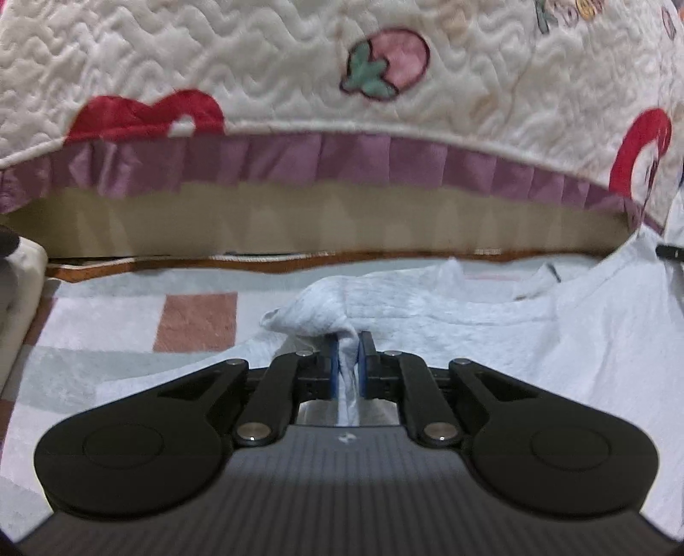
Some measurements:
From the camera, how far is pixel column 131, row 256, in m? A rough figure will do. Roughly 0.29 m.
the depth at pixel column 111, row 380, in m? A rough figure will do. Roughly 0.18 m.
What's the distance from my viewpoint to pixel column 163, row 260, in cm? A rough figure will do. Roughly 29 cm.
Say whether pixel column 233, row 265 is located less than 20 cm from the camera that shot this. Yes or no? No.
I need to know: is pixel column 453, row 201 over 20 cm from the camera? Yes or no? Yes.
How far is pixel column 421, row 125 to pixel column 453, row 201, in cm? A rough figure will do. Roughly 9 cm.
